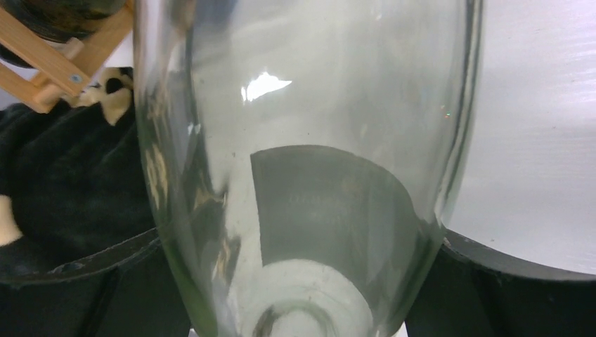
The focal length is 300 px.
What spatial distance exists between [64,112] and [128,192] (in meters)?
0.145

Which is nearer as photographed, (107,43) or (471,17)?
(471,17)

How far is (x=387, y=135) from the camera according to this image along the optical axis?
230 millimetres

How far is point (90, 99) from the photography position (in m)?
0.413

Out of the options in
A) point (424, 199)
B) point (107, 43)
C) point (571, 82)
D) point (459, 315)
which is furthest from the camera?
point (107, 43)

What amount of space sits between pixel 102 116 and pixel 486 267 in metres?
0.437

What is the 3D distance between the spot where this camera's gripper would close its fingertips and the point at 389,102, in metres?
0.120

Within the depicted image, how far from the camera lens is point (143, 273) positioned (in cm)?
8.2

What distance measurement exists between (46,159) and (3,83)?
0.082 metres

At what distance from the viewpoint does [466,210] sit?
22.9cm

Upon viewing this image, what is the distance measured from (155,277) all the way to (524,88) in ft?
0.749

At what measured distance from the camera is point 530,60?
0.188 meters

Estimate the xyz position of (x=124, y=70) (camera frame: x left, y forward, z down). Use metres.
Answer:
(0.252, 0.426, -0.140)

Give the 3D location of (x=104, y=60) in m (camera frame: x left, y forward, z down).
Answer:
(0.181, 0.274, -0.099)

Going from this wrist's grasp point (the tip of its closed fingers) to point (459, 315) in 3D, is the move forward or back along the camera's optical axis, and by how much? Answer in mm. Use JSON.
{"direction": "back", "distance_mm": 69}

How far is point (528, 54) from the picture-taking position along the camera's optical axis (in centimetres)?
18.8

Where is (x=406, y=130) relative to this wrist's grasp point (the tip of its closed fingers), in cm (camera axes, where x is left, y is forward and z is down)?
(-8.0, 7.8, -4.7)

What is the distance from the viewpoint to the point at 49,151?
0.332 meters

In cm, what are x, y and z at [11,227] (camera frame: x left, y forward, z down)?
(26.5, 27.3, 5.2)

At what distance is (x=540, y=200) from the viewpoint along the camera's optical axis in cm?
19.9

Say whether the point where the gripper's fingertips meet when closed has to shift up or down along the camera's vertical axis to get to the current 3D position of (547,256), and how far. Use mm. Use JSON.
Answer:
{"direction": "down", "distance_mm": 40}

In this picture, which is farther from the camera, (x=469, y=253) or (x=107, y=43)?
(x=107, y=43)

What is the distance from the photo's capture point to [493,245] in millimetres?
222

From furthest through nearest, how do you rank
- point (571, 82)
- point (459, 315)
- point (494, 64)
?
point (494, 64) > point (571, 82) > point (459, 315)

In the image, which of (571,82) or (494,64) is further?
(494,64)

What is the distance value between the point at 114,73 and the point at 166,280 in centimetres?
42.6

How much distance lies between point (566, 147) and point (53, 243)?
439 mm
